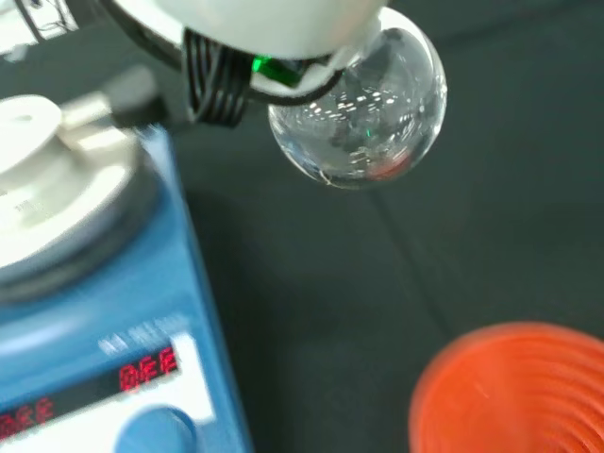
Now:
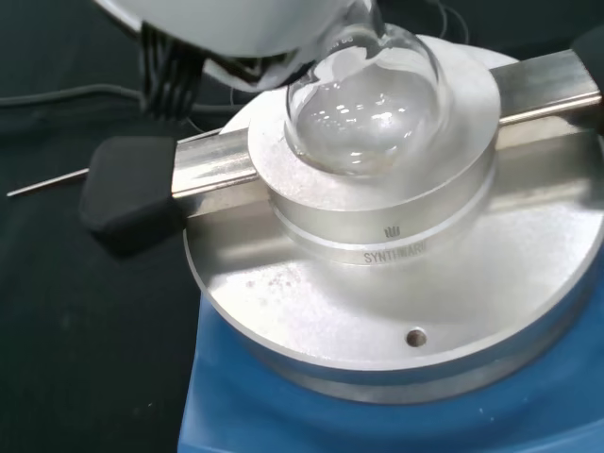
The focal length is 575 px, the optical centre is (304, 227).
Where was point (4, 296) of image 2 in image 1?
out of view
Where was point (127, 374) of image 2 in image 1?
out of view
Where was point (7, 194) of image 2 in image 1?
out of view
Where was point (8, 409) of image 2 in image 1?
out of view
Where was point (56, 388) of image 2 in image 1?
out of view
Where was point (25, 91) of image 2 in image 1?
out of view
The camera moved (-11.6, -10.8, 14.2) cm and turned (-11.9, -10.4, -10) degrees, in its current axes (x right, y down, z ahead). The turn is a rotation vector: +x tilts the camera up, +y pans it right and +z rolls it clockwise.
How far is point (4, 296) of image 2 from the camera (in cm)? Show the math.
In image 1: out of view, so can't triangulate
Estimated depth ~ 31.9 cm
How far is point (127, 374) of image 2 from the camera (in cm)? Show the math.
In image 1: out of view, so can't triangulate
Estimated depth ~ 27.5 cm
